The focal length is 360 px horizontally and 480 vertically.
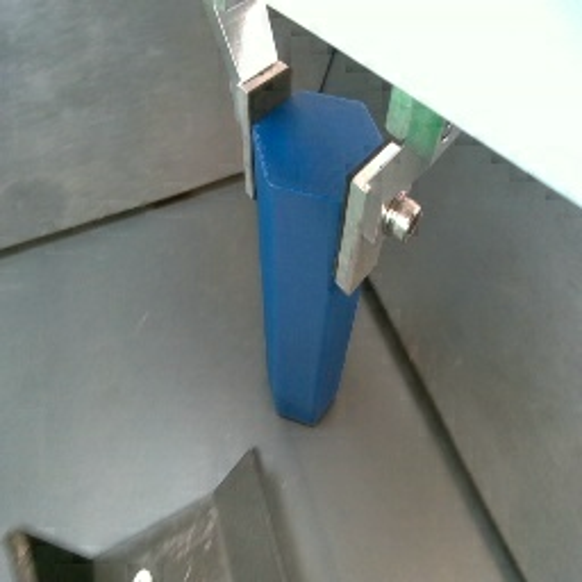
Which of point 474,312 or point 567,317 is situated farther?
point 474,312

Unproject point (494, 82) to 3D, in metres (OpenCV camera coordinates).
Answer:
(0.039, -0.029, 0.065)

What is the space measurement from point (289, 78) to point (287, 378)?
11.6 centimetres

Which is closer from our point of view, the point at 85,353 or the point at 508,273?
the point at 508,273

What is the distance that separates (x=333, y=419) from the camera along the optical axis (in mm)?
241

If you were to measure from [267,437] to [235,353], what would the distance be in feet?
0.18

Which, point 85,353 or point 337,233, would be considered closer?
point 337,233

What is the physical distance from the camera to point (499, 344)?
0.21m

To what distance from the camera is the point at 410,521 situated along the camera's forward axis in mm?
213

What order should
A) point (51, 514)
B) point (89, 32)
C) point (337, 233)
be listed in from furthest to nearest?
point (89, 32), point (51, 514), point (337, 233)

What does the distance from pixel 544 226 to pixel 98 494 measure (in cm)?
29.7

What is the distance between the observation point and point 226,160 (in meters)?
0.34

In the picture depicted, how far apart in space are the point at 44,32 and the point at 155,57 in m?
0.09

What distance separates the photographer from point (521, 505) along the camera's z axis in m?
0.20

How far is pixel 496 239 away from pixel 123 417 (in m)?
0.26

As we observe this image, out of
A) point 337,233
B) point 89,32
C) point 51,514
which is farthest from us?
point 89,32

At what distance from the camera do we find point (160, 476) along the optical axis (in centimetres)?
22.4

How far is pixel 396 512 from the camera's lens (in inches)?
8.47

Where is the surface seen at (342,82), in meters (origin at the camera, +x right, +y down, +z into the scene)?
(0.054, -0.148, 0.333)

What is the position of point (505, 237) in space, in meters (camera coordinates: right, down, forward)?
(0.139, -0.026, 0.222)

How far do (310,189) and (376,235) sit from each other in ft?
0.08

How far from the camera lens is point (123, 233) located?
12.46 inches

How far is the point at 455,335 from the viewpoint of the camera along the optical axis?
9.14 inches
